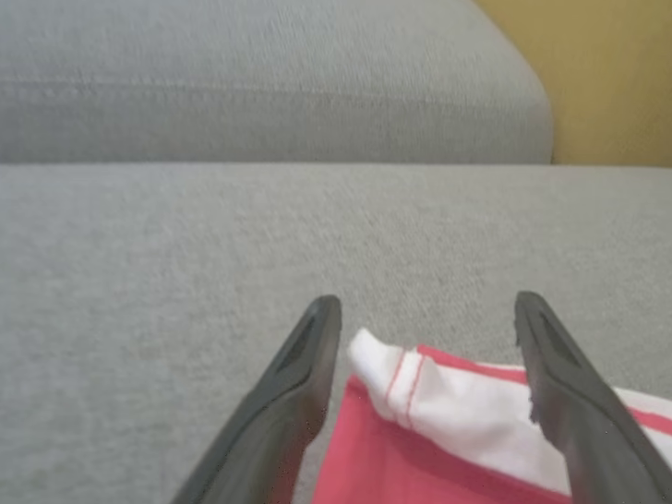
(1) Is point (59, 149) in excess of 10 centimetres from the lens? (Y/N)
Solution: Y
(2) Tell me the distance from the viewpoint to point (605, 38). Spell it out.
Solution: forty centimetres
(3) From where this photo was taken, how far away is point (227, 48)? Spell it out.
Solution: thirty-two centimetres
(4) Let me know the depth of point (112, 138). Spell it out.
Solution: thirty-one centimetres
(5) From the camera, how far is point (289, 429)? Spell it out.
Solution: eight centimetres
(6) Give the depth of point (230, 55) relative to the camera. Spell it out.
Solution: thirty-two centimetres
